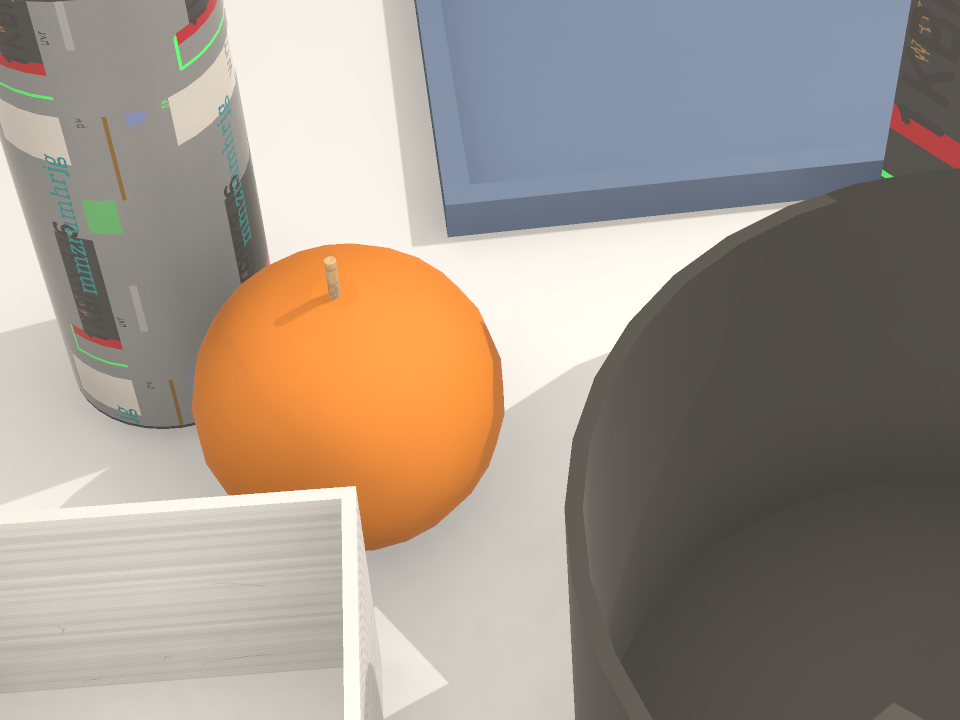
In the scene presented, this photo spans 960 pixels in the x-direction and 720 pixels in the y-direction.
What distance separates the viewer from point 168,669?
37.0 centimetres

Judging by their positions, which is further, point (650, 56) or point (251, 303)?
point (650, 56)

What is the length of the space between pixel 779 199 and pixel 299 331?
16.8cm

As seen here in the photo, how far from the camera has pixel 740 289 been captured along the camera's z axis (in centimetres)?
33.5

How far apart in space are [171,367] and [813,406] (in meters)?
0.148

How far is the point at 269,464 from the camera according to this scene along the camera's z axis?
0.360 metres

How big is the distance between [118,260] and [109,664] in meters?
0.087

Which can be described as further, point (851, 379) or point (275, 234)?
point (275, 234)

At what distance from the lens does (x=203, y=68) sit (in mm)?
358

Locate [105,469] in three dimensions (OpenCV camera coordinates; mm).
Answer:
(-90, 26, 419)

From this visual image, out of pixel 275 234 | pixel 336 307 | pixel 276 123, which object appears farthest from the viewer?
pixel 276 123

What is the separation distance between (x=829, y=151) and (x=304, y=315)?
0.578ft

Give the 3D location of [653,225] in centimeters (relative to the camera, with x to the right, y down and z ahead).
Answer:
(4.7, -3.6, 47.0)

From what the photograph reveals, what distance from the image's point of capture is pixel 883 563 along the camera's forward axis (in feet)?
1.266

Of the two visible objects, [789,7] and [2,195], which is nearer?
[2,195]

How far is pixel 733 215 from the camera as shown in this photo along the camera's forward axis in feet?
1.545

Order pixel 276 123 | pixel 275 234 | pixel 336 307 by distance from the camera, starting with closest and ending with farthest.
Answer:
pixel 336 307
pixel 275 234
pixel 276 123

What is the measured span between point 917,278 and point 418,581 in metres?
0.129

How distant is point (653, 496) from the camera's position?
1.154 feet

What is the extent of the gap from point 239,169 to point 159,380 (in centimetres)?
5.7

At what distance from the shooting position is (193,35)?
35.1cm

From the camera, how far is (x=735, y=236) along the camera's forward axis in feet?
1.075

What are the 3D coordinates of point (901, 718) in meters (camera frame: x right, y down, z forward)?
(0.087, 0.074, 0.359)
